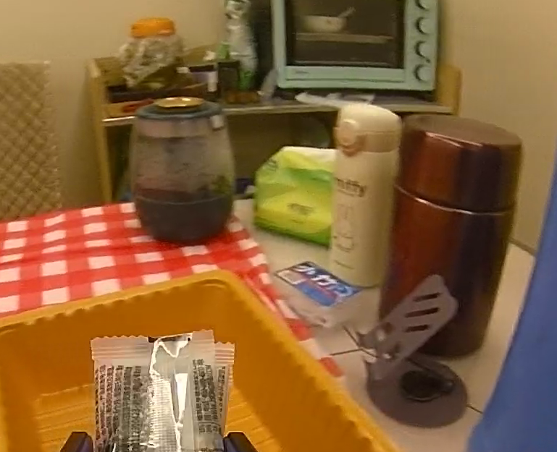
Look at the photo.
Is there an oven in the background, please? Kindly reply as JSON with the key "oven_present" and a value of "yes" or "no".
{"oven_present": "yes"}

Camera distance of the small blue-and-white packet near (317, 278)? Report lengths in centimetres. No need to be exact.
53cm

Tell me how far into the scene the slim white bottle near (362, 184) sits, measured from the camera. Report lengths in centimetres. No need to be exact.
53cm

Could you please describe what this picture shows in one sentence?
A gripper holds a small clear packet with printed text over an orange plastic tray, on a table with a checked cloth, flasks, a dark-filled jar and a green pack, with a light teal oven on a shelf behind.

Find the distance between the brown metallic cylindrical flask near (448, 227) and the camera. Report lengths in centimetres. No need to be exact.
43cm

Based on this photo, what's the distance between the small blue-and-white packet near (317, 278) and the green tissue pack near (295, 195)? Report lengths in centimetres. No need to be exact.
17cm

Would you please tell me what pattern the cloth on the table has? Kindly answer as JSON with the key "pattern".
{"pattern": "red and white checks"}

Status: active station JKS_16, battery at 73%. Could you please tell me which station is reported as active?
Station JKS_16

